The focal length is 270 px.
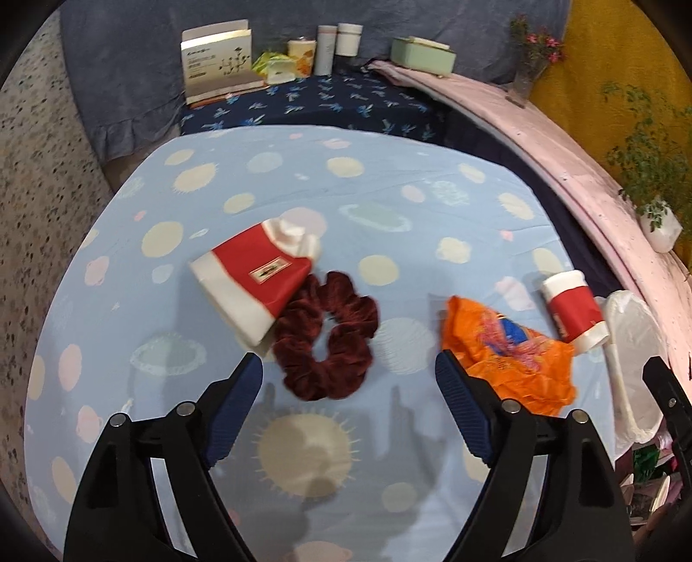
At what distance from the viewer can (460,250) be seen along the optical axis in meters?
0.257

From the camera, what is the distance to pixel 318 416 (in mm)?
160

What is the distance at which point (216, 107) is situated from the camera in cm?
47.4

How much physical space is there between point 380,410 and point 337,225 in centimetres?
16.9

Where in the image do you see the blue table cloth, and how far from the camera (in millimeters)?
(302, 182), 284 millimeters

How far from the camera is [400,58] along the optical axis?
2.079 feet

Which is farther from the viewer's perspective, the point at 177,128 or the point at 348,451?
the point at 177,128

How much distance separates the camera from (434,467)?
144 mm

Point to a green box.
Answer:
(424, 54)

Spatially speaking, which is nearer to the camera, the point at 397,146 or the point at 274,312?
the point at 274,312

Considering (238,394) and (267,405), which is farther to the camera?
(267,405)

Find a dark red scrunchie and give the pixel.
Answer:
[325, 337]

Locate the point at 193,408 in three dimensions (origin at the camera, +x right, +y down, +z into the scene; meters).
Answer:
(-0.050, 0.042, 0.069)

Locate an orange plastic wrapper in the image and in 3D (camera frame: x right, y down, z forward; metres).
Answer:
(514, 354), at (0.145, 0.064, 0.191)

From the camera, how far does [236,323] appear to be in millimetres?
147

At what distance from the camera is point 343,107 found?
51.7 centimetres

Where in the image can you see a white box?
(218, 60)

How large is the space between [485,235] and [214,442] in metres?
0.309

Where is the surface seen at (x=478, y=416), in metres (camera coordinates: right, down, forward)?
(0.043, 0.045, 0.072)

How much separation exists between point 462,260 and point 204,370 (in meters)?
0.250

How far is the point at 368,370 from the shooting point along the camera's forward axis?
0.177 m

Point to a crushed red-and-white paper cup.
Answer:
(255,281)

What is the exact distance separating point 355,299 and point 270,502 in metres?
0.156
